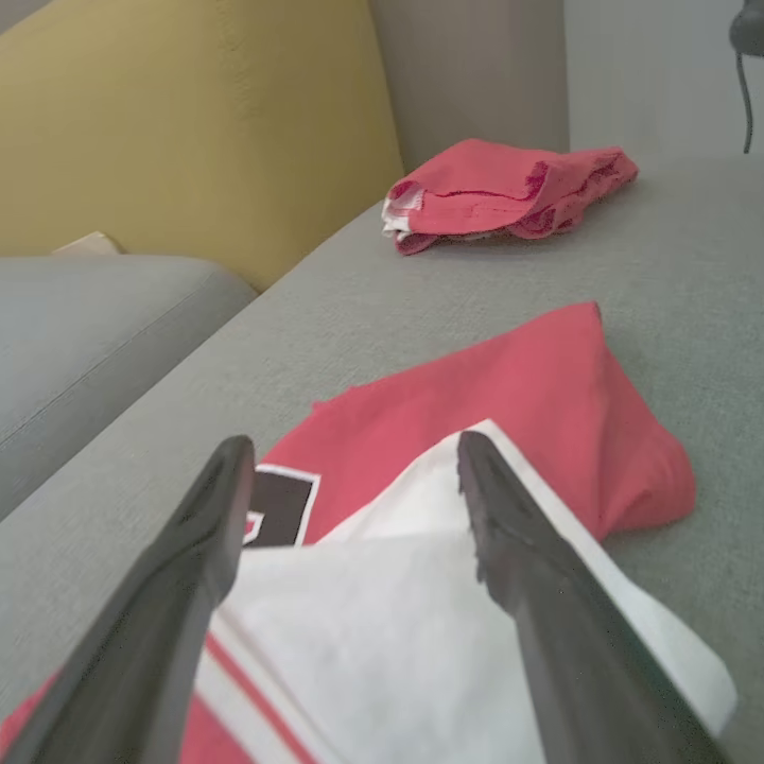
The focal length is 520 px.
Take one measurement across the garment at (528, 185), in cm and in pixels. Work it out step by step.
Actual size ≈ 19.5 cm
Edge pixels: (383, 203), (637, 172)
Size in pixels = √((637 - 383)² + (203 - 172)²) = 256 px
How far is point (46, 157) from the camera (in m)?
0.827
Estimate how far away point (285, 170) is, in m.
0.628
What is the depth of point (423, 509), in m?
0.159
